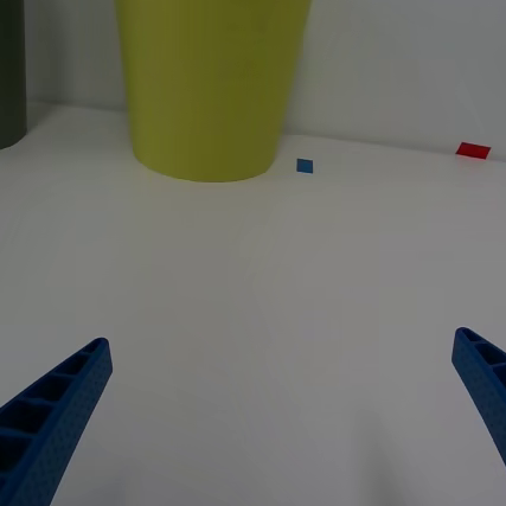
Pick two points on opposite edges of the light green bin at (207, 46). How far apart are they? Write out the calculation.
Real size: about 17.0 cm
Opposite edges: (118, 30), (297, 66)
Size in the image = sqrt((297 - 118)^2 + (66 - 30)^2) = 183 px
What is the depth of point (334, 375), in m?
0.270
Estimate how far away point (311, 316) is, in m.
0.311
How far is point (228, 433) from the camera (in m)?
0.228
